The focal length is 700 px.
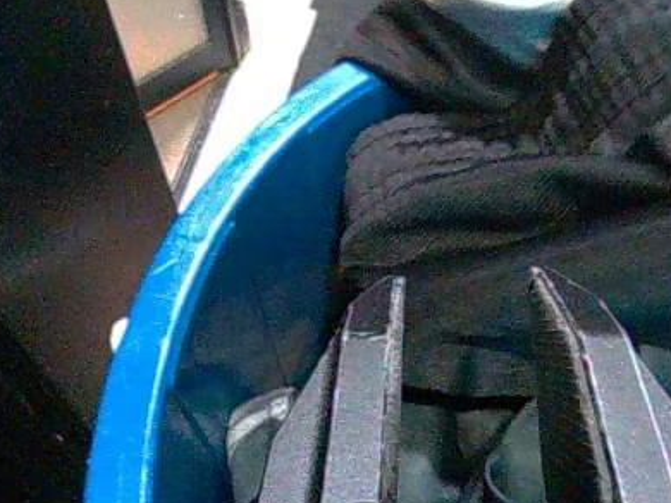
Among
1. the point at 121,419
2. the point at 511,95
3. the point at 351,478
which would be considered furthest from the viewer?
the point at 511,95

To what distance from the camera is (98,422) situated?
0.495ft

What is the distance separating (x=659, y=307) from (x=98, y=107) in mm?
170

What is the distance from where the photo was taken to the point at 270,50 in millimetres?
1077

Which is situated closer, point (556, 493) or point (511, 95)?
point (556, 493)

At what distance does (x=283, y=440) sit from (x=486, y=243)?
3.79 inches

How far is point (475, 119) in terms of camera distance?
19.9cm

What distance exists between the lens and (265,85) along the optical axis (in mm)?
1027

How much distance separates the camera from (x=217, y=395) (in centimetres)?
18.9

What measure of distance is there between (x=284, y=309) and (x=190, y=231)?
49mm

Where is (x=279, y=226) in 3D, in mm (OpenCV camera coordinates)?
(-16, -8, 210)

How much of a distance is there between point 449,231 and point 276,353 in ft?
0.269

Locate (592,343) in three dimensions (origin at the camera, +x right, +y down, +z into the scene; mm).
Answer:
(32, 11, 86)

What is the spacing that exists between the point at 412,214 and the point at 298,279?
68 millimetres

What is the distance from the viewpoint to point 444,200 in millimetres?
164

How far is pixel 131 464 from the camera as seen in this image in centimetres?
14.0

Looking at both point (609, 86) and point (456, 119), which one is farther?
point (456, 119)

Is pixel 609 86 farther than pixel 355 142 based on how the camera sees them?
No

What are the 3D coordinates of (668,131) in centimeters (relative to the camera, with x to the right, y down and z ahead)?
(7.2, -2.6, 14.6)

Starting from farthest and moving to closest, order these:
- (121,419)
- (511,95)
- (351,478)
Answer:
(511,95) → (121,419) → (351,478)

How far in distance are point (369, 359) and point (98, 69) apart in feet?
0.543

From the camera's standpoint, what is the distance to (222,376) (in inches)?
7.60

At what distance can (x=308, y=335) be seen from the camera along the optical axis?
241 millimetres
